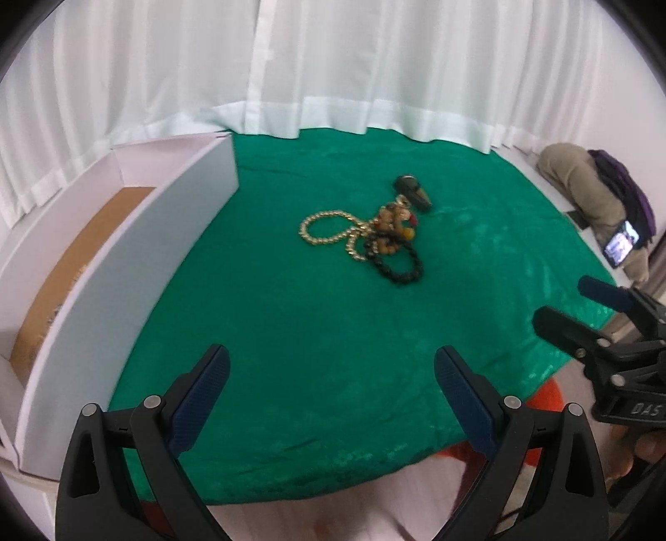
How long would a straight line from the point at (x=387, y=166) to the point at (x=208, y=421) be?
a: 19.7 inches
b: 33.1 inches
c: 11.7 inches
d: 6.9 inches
a

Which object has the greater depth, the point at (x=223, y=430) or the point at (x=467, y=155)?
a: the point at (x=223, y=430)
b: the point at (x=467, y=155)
b

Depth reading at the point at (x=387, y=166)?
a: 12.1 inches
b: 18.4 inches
b

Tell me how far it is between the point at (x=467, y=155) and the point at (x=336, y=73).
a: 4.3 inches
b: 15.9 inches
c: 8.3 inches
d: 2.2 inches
b

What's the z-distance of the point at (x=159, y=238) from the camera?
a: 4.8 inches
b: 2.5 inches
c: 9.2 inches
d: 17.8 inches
c

